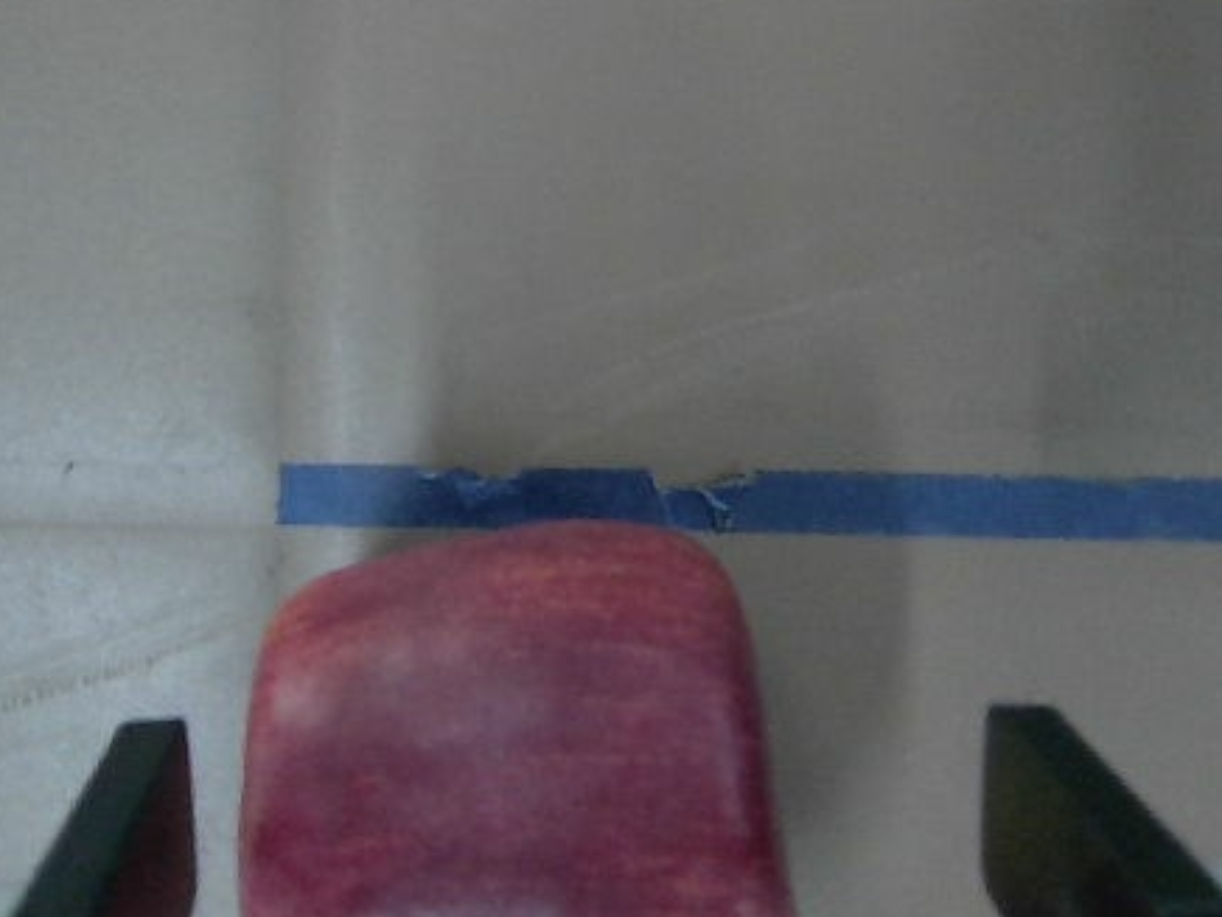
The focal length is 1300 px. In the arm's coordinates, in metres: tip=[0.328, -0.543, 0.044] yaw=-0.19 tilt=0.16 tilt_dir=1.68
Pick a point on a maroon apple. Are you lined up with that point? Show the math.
Maroon apple: pixel (505, 733)
Where the gripper would land: (578, 741)
Offset right in the picture ~ -0.008 m
Offset up in the picture ~ 0.005 m
Picture right, in the arm's axes = (cos(yaw), sin(yaw)) = (cos(-0.19), sin(-0.19)) = (0.982, -0.189)
Picture up, in the arm's axes = (-sin(yaw), cos(yaw)) = (0.189, 0.982)
Move = offset right * picture right + offset up * picture up = -0.008 * (0.982, -0.189) + 0.005 * (0.189, 0.982) = (-0.007, 0.006) m
New position = tip + move = (0.328, -0.543) + (-0.007, 0.006) = (0.321, -0.537) m
Length of the move = sqrt((-0.007)**2 + 0.006**2) = 0.009 m
Lined up (within 0.02 m)? 0.009 < 0.02, so yes
